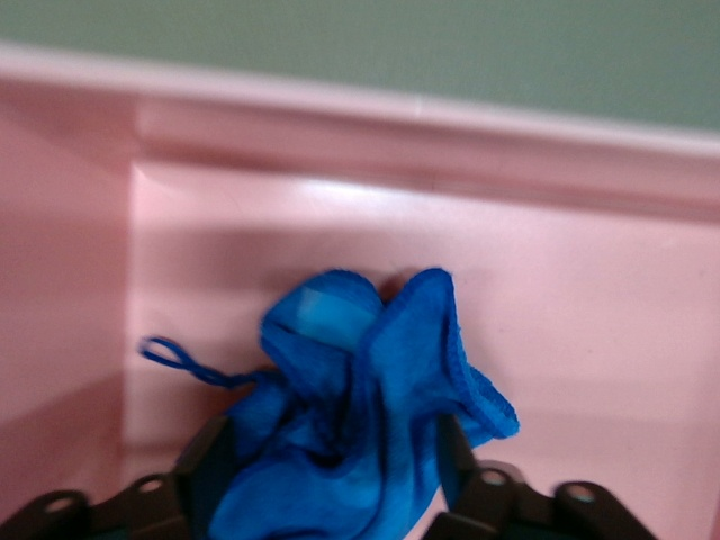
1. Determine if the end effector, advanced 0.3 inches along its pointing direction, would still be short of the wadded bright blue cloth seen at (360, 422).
yes
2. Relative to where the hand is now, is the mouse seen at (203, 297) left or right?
I can't spot any mouse.
